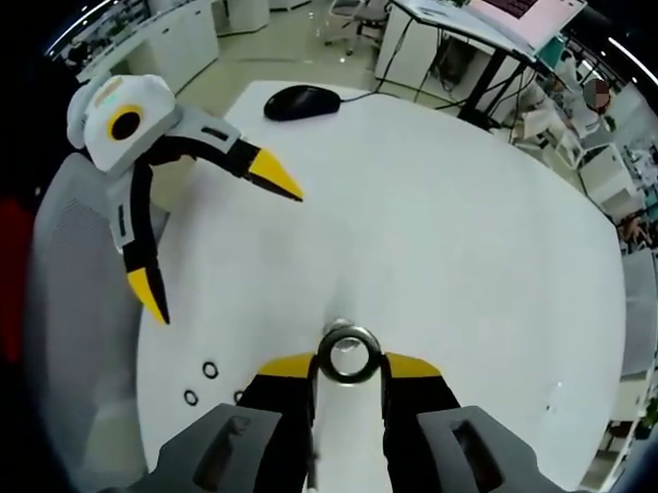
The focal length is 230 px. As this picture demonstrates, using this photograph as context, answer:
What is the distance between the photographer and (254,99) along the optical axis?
308 millimetres

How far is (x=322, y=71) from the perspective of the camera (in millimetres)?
1539

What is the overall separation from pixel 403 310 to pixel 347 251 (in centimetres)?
8.2

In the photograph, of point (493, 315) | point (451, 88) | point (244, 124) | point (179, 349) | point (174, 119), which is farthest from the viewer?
point (451, 88)

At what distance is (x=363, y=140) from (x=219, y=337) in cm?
29.2

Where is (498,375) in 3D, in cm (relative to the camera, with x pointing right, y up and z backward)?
(20.6, -15.7, -19.3)

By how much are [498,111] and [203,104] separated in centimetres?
239.2

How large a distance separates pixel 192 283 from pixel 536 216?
19.90 inches

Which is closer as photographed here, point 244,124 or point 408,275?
point 408,275

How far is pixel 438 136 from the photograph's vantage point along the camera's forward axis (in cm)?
30.0

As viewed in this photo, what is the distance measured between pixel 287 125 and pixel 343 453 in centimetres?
40.3

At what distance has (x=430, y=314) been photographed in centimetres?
21.7

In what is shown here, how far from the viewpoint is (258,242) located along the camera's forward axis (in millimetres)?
232

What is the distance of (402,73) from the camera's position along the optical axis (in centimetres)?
134.9

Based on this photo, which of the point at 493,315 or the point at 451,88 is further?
the point at 451,88

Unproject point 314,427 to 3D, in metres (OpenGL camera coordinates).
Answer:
(-0.016, -0.176, -0.175)

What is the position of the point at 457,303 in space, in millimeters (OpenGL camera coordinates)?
(141, -63, -221)

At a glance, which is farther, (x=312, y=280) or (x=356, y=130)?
(x=356, y=130)

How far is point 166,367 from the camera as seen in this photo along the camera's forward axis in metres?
0.182

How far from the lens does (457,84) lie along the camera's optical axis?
1.399 m

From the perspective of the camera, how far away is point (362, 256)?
9.17 inches

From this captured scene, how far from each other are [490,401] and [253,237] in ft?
1.127

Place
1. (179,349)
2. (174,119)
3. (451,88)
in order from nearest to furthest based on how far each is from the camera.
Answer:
(174,119), (179,349), (451,88)
